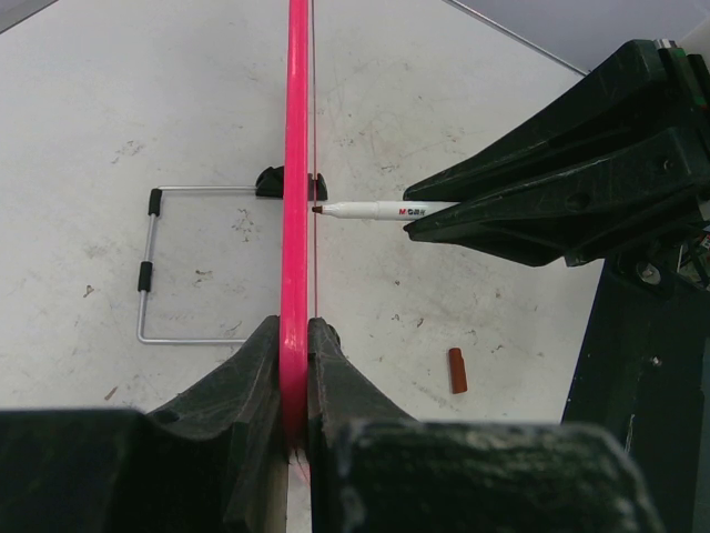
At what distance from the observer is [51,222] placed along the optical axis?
16.02 inches

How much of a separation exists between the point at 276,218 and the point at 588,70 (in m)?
0.59

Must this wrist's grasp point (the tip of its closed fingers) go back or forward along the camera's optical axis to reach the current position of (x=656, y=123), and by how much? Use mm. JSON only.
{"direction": "forward", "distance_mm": 58}

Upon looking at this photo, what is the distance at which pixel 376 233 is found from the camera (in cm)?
49.5

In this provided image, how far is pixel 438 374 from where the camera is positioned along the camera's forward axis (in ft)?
1.45

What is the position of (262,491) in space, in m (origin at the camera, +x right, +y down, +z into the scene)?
(-0.015, 0.036, 0.076)

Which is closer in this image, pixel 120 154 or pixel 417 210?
pixel 417 210

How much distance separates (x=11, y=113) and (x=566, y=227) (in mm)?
506

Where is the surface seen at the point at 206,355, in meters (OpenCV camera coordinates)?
(-0.124, 0.075, 0.391)

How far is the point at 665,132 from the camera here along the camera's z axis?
0.19 m

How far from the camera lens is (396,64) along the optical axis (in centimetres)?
63.1

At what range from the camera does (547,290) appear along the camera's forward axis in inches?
20.45

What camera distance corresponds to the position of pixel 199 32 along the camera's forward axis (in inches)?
22.27

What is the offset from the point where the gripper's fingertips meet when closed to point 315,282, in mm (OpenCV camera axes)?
(-20, -4, 303)

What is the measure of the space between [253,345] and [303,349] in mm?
14

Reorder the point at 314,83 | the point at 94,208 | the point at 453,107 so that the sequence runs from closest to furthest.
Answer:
the point at 94,208
the point at 314,83
the point at 453,107

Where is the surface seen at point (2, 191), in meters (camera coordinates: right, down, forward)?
(-0.320, -0.068, 0.408)

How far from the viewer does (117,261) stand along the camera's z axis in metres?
0.41

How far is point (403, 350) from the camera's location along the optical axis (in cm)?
44.3

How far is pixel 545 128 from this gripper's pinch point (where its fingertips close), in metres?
0.15

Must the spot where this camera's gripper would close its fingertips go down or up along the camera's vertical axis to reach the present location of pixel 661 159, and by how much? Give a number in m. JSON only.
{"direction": "up", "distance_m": 0.059}

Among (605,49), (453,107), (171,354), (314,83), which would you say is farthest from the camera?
(605,49)

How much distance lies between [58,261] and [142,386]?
0.14 m

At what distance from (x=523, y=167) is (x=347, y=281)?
250 mm

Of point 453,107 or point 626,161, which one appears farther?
point 453,107

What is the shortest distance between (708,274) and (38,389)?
0.70m

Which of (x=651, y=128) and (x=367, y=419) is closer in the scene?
(x=367, y=419)
